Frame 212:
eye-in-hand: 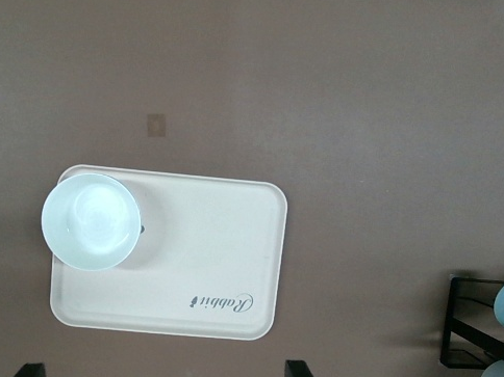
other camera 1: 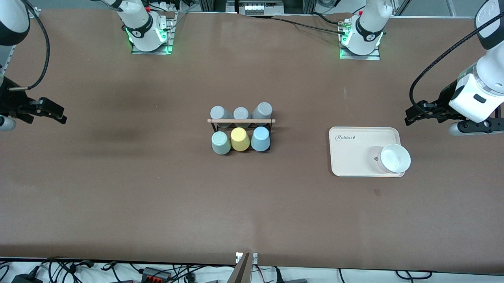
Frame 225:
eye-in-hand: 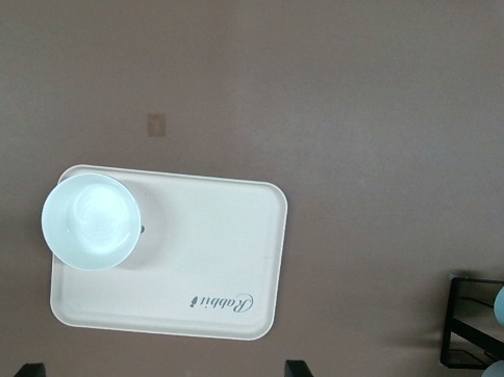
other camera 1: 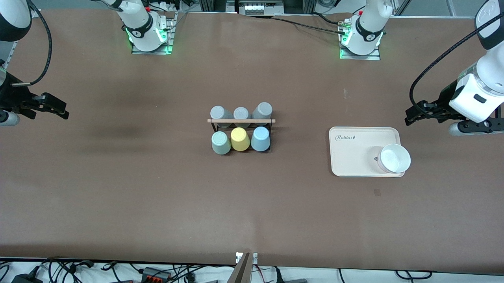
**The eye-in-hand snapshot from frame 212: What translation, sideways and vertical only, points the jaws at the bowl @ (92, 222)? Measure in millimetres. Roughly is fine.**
left 121, up 23

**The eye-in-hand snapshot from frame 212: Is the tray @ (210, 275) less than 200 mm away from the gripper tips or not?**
no

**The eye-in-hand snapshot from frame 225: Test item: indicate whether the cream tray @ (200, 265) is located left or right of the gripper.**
right

